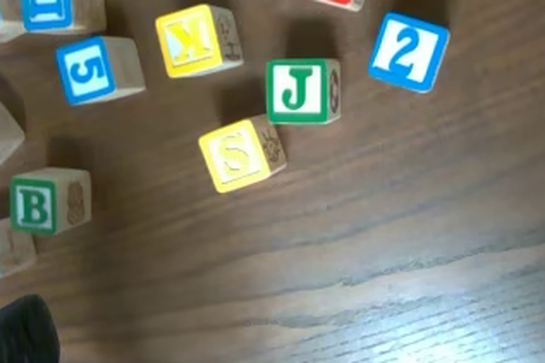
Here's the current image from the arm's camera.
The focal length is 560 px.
Q: How wide is the yellow cube at [244, 152] from the gripper's point of view in centimeters? Return JSON.
A: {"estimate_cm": 3.7}
Q: How wide is the green cube at [301, 79] from the gripper's point of view in centimeters? Return JSON.
A: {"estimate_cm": 3.4}
